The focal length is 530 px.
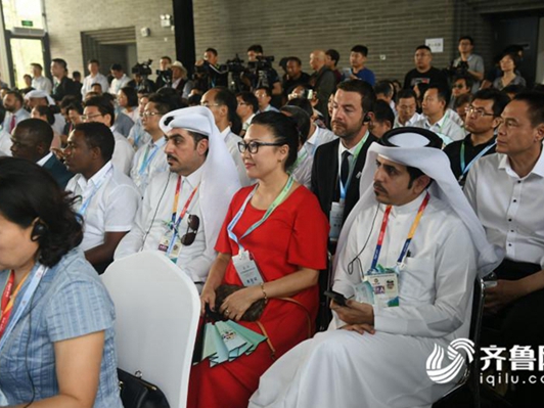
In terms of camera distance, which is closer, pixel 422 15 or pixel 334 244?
pixel 334 244

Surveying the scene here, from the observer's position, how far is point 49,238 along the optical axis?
4.19 ft

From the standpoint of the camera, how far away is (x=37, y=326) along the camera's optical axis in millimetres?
1240

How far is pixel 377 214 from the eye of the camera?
7.16ft

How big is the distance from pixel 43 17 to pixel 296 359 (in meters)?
15.8

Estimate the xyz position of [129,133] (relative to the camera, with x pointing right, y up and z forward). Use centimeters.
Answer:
(-166, 82, 617)

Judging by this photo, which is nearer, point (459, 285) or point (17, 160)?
point (17, 160)

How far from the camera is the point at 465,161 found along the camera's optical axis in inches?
132

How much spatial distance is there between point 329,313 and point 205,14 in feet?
35.3

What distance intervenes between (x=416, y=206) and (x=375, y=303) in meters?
0.41

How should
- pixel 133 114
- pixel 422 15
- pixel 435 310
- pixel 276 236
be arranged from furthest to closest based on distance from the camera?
pixel 422 15
pixel 133 114
pixel 276 236
pixel 435 310

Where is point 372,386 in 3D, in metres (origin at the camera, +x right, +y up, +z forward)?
(0.35, -0.63, 1.82)

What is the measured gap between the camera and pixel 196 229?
8.60 ft

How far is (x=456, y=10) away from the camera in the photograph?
328 inches

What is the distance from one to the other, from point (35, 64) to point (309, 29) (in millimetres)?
6022

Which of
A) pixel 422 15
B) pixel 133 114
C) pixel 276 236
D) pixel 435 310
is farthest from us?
pixel 422 15

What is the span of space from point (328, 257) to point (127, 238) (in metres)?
1.11

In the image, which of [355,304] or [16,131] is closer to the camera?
[355,304]

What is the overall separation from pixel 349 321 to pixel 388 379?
0.79ft

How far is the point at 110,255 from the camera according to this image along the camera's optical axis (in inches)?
112

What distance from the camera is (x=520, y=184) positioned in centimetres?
247

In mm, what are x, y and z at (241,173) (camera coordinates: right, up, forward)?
(-203, 207, 3559)

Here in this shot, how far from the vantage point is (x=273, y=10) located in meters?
10.8
